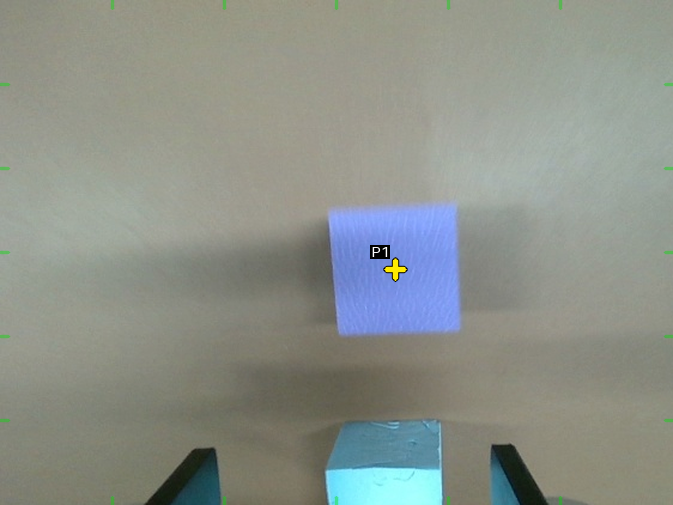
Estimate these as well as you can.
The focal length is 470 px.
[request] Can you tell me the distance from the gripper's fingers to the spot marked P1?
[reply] 3.5 inches.
